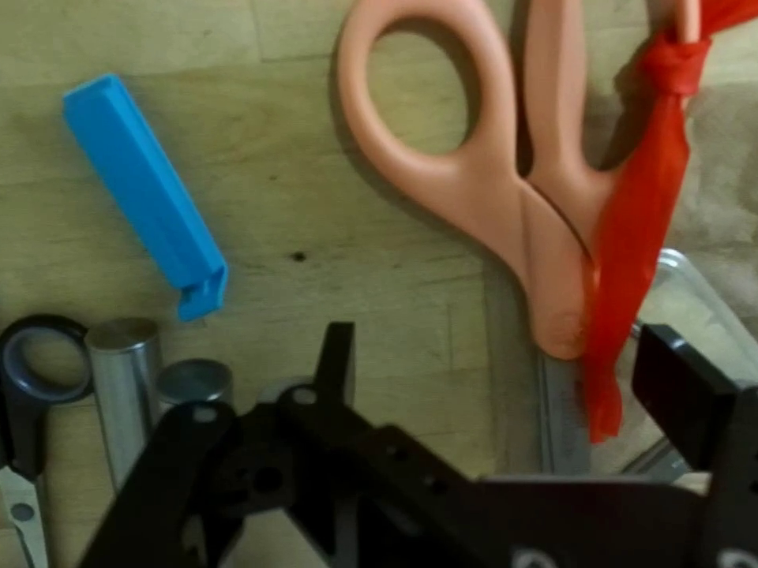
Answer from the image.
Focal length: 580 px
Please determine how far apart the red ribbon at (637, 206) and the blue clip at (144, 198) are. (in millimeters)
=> 121 millimeters
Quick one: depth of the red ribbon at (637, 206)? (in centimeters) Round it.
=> 14 centimeters
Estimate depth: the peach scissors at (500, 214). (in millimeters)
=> 150 millimeters
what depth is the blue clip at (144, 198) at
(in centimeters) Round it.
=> 14 centimeters
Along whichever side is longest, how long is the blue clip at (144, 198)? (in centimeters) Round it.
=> 6 centimeters
